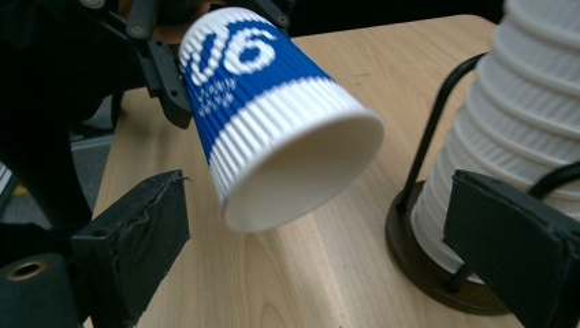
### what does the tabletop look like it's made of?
It looks like light wood or a wood-effect laminate.

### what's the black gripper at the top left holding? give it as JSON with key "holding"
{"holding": "blue-and-white paper cup"}

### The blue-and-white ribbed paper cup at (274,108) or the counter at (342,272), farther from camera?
counter

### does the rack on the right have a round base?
Yes, it does.

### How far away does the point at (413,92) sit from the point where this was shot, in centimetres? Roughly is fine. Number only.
36

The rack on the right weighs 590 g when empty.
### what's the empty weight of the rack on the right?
The rack weighs 590 g when empty.

